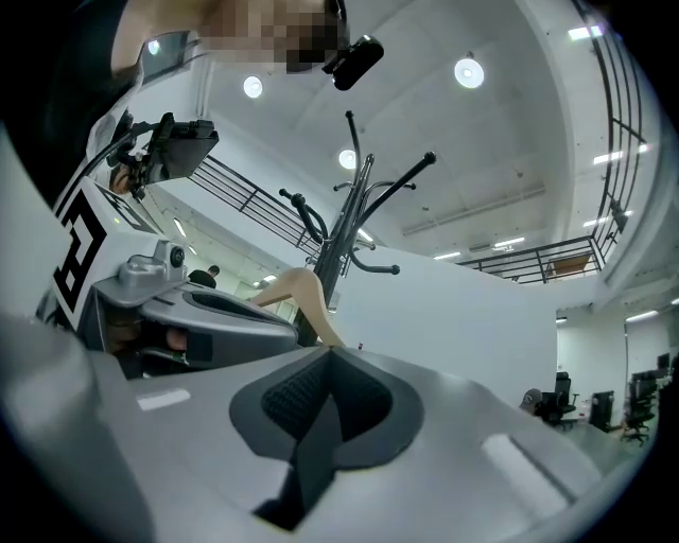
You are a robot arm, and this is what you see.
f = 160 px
1. Given 9 feet, is point (329, 190) nearer the camera than that?
no
2. Measured from the camera, is point (373, 151) farther than the coat rack seen at (345, 224)?
yes
3. the depth at point (197, 188)? (in feet)
8.2 feet
